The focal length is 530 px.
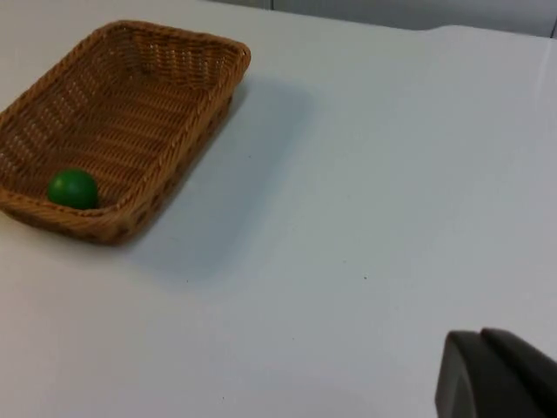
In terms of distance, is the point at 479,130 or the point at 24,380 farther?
the point at 479,130

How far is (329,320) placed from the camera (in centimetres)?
43.2

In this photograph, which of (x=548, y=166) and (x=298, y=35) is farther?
(x=298, y=35)

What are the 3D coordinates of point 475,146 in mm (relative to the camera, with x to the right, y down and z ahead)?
(208, -82, 562)

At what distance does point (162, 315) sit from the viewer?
0.44 m

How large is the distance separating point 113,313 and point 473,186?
0.36m

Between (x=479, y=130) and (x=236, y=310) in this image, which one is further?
(x=479, y=130)

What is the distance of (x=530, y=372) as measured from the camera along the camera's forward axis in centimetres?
9.9

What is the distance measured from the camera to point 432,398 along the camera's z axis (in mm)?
387

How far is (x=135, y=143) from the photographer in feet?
1.89

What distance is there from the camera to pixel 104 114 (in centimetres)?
61.3

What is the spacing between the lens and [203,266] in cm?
47.2

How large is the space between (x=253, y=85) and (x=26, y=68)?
0.29 metres

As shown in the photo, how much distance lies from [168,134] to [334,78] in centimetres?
21.6

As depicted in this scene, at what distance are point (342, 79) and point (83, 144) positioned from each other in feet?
1.02

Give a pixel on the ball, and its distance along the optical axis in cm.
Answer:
(72,188), 48.8 cm

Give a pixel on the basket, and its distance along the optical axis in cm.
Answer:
(123, 122), 60.2 cm

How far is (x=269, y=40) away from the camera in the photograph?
0.71 metres

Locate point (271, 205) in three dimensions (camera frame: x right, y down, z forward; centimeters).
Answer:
(-0.5, -1.9, 51.8)
